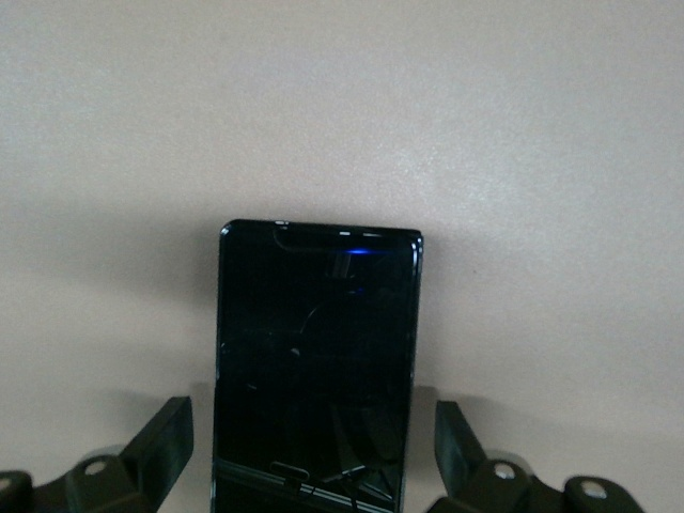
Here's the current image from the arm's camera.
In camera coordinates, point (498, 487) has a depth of 0.098 m.
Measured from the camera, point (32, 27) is 0.151 m away.
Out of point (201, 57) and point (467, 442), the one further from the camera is point (201, 57).
